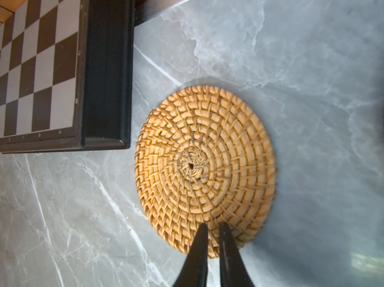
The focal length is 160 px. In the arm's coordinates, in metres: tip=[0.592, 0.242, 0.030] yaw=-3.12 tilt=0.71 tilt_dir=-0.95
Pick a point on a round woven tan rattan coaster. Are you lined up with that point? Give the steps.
Round woven tan rattan coaster: at (205, 163)
Going straight down, the gripper lands at: (214, 228)
Gap right in the picture ≈ -0.006 m
Gap up in the picture ≈ 0.036 m
Picture right, in the arm's axes = (cos(yaw), sin(yaw)) = (cos(-3.12), sin(-3.12)) = (-1.000, -0.022)
Picture up, in the arm's axes = (-sin(yaw), cos(yaw)) = (0.022, -1.000)
Move = gap right × picture right + gap up × picture up = -0.006 × (-1.000, -0.022) + 0.036 × (0.022, -1.000) = (0.007, -0.036) m
Goal = tip + move = (0.592, 0.242) + (0.007, -0.036) = (0.599, 0.206) m
Length of the move = √(0.007² + (-0.036)²) = 0.037 m
Lined up (within 0.02 m)? 0.037 ≥ 0.02, so no
